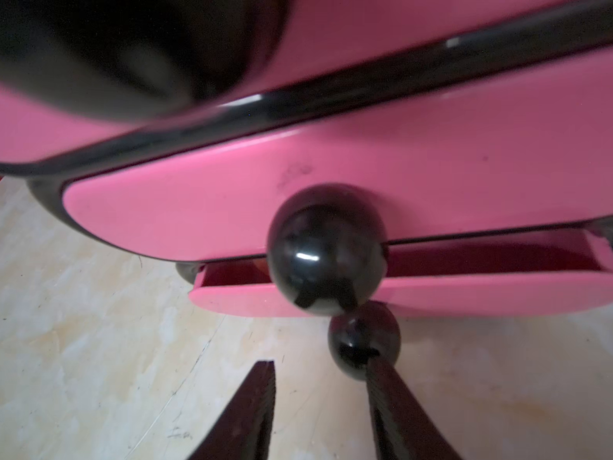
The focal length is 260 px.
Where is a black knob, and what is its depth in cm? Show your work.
Position in the image: (362, 332)
Edge pixels: (332, 355), (398, 326)
Apparent span = √((398 − 332)² + (355 − 326)²) = 72 px
Real span ≈ 2.9 cm
Distance = focal length × real span / apparent span = 260 × 2.9 / 72 = 10.5 cm
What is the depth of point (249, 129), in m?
0.058
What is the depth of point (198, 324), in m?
0.179
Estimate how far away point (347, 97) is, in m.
0.051
